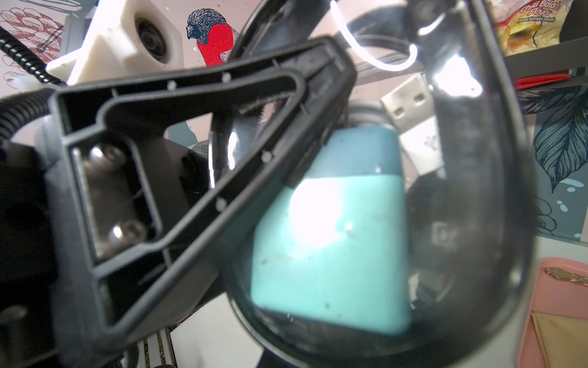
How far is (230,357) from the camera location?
1.392 feet

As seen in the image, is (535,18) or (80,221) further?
(535,18)

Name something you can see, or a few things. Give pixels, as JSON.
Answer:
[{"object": "teal cube charger", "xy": [334, 239]}]

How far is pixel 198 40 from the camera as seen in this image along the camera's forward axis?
1.744 ft

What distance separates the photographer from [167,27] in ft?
0.38

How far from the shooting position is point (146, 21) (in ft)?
0.34

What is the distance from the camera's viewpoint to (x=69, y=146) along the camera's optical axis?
0.162 ft

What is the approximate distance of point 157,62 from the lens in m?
0.10

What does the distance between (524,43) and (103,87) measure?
494 millimetres

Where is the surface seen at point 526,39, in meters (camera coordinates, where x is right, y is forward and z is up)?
(0.347, 0.303, 0.195)

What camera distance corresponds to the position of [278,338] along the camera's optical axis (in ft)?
0.18

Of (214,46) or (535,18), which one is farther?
(214,46)

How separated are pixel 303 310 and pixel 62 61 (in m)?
0.14

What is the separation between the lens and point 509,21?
1.033 feet

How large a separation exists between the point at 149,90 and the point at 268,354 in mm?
77

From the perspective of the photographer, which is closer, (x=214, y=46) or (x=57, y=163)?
(x=57, y=163)

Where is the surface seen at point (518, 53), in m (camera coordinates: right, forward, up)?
(0.324, 0.294, 0.172)
